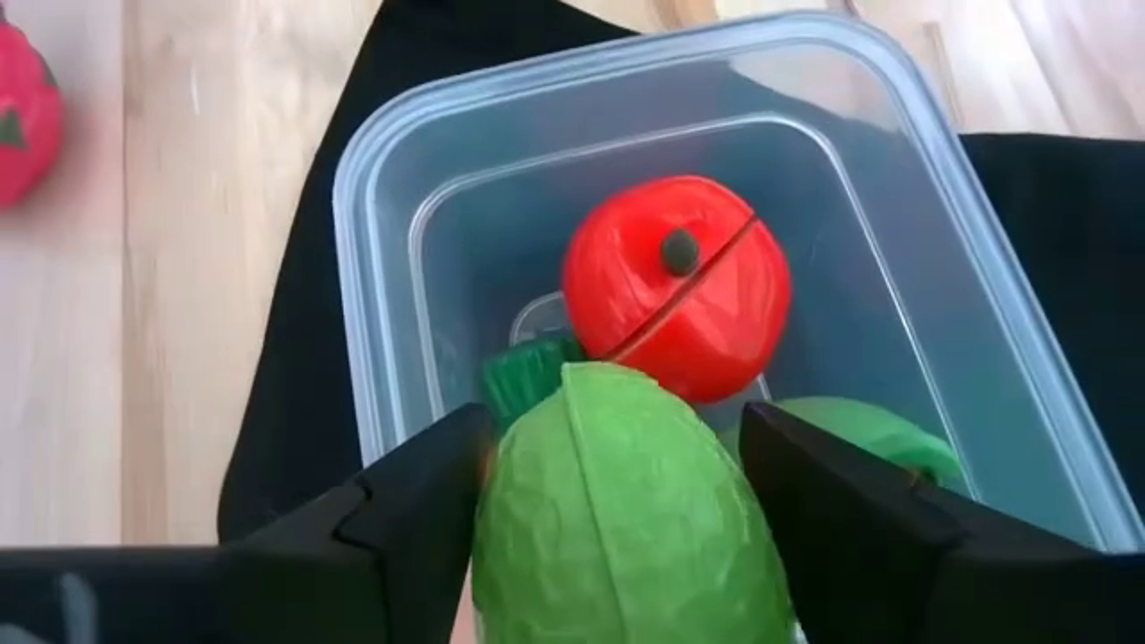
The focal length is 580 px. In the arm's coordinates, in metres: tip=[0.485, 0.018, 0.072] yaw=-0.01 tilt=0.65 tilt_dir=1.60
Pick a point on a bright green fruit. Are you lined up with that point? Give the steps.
Bright green fruit: pixel (627, 555)
Where the gripper would land if it went straight down: (624, 424)
Offset right in the picture: about -0.003 m
Offset up in the picture: about -0.020 m
Picture right, in the arm's axes = (cos(yaw), sin(yaw)) = (cos(-0.01), sin(-0.01)) = (1.000, -0.010)
Picture up, in the arm's axes = (-sin(yaw), cos(yaw)) = (0.010, 1.000)
Move = offset right * picture right + offset up * picture up = -0.003 * (1.000, -0.010) + (-0.020) * (0.010, 1.000) = (-0.003, -0.020) m
Target = tip + move = (0.485, 0.018) + (-0.003, -0.020) = (0.482, -0.002) m
Length of the move = sqrt((-0.003)^2 + (-0.020)^2) = 0.02022 m
Lined up (within 0.02 m)? 0.02022 >= 0.02, so no
